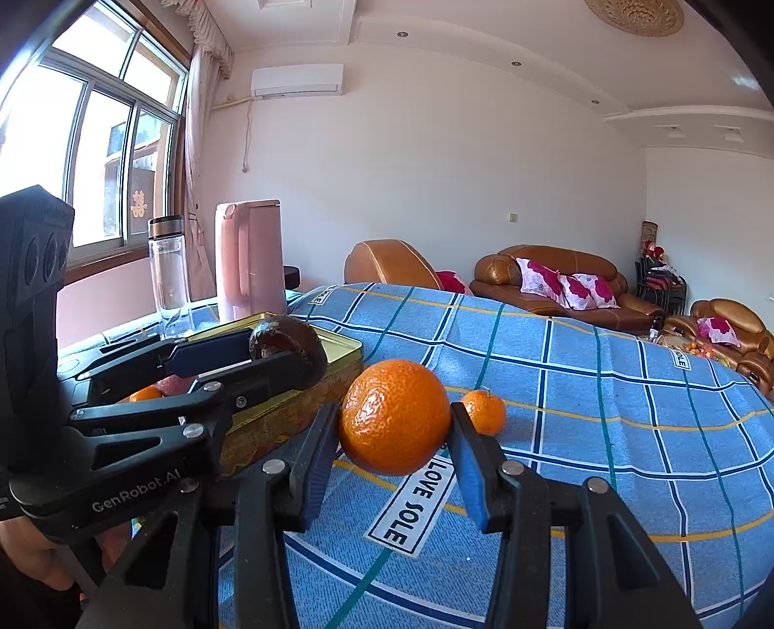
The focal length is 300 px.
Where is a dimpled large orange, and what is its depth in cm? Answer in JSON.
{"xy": [396, 413], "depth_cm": 9.6}
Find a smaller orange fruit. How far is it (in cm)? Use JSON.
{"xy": [484, 409], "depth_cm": 24.3}
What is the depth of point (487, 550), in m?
0.142
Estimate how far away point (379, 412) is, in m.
0.097
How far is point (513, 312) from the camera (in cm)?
41.0
